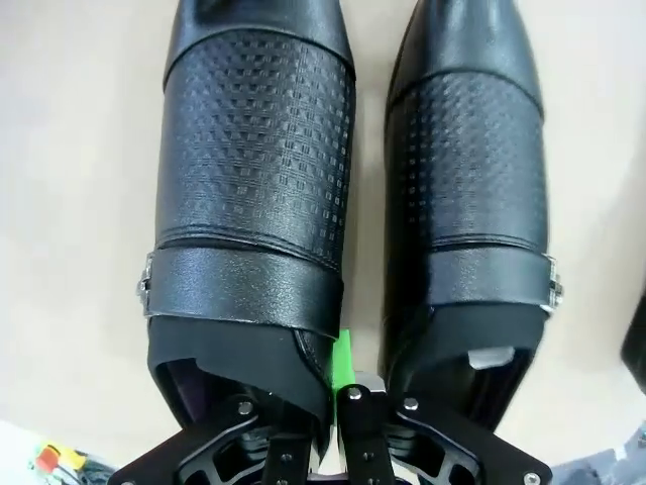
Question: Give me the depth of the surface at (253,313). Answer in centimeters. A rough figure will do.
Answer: 10 centimeters.

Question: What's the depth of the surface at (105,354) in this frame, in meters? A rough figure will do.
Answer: The surface at (105,354) sits about 0.25 meters away.

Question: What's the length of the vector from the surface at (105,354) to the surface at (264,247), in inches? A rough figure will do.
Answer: Roughly 9 inches in a straight line.

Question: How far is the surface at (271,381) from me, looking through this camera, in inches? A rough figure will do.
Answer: The surface at (271,381) sits about 4 inches away.

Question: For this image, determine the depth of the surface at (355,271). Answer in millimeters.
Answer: Close to 218 millimeters.

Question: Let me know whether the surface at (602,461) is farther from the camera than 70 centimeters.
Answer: Yes

